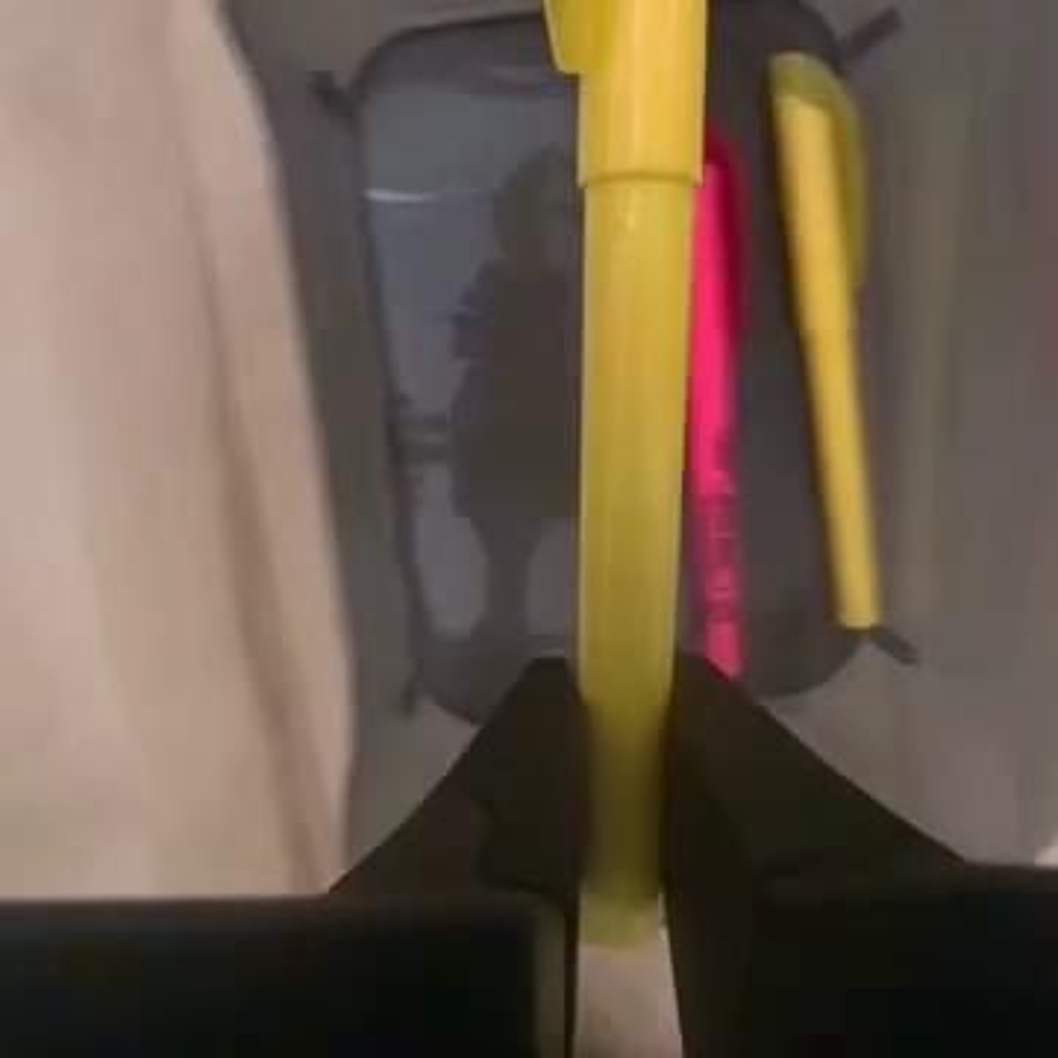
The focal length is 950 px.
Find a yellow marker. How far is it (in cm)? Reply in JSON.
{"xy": [821, 136], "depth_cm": 21.7}
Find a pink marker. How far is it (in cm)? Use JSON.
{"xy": [715, 621], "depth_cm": 24.6}
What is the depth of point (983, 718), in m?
0.26
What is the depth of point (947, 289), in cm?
23.5
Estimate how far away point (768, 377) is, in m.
0.24
